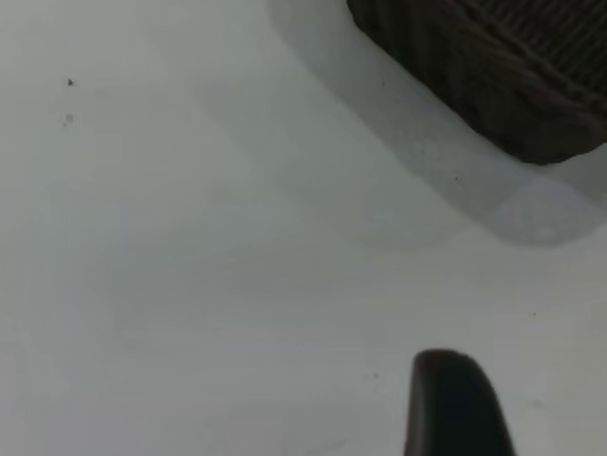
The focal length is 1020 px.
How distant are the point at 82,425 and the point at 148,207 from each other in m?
0.103

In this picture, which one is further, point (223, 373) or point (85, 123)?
point (85, 123)

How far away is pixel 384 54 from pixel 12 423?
0.246m

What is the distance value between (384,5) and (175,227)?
137 millimetres

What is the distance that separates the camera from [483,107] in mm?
453

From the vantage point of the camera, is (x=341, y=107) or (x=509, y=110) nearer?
(x=509, y=110)

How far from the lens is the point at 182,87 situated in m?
0.490

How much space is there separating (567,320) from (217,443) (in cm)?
15.9

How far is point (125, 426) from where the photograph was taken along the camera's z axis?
1.379ft

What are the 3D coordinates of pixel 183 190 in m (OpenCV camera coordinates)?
(-0.055, -0.017, 0.467)

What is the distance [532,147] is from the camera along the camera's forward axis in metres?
0.451

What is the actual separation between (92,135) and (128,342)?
0.105 metres

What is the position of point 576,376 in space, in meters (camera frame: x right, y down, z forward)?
(0.114, 0.062, 0.440)

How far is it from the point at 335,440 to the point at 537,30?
219 mm

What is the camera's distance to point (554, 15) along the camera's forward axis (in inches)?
19.64

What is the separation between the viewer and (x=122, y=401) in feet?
1.393

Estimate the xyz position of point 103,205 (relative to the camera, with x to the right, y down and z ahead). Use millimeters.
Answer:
(-91, -10, 461)

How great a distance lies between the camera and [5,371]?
0.427 m

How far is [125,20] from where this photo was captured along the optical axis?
1.654 feet

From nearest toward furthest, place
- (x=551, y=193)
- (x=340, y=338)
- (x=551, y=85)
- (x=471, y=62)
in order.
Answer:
1. (x=551, y=85)
2. (x=471, y=62)
3. (x=340, y=338)
4. (x=551, y=193)

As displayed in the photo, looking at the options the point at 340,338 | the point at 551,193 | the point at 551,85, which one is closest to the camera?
the point at 551,85

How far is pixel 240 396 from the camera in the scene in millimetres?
428
